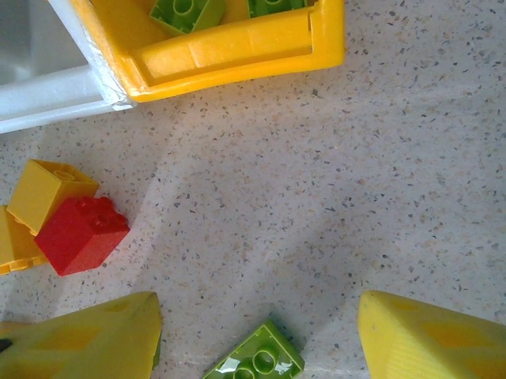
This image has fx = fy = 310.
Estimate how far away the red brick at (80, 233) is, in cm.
19.8
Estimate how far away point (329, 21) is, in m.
0.135
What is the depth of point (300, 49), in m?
0.149
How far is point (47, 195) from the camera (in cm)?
19.2
